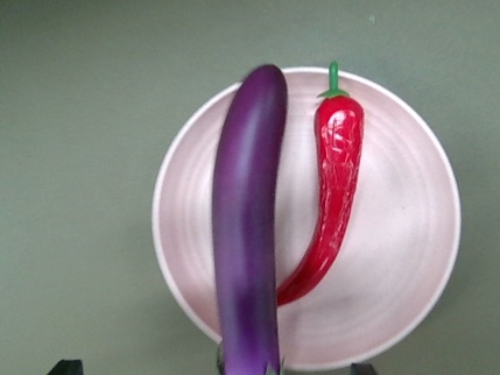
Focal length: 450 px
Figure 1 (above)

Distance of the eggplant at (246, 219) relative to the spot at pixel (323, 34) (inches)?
5.6 inches.
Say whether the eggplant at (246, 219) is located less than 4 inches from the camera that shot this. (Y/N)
N.
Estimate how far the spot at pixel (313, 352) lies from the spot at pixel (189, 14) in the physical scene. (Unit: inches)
9.7 inches.
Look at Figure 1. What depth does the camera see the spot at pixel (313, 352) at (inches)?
11.9 inches.
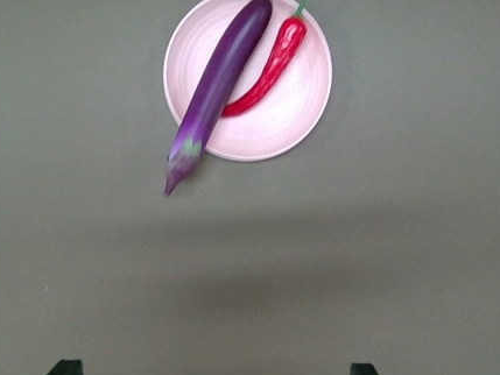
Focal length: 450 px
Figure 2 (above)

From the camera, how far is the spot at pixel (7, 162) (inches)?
22.6 inches.
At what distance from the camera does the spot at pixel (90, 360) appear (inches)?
23.7 inches.
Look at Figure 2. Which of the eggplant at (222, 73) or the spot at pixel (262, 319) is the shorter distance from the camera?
The eggplant at (222, 73).
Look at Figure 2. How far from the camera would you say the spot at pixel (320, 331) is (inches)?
23.2 inches.
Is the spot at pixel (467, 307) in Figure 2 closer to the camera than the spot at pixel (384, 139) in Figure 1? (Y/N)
N.
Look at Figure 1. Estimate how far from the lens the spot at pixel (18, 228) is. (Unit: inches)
13.3 inches.
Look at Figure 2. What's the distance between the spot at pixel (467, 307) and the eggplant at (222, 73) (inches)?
16.9 inches.
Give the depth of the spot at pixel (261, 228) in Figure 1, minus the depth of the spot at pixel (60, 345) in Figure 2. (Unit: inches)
-13.5 inches.
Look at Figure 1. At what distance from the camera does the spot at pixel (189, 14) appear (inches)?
12.4 inches.
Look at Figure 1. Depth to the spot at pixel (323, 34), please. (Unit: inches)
12.0 inches.
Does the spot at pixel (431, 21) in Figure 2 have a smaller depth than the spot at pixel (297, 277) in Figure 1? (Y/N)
N.
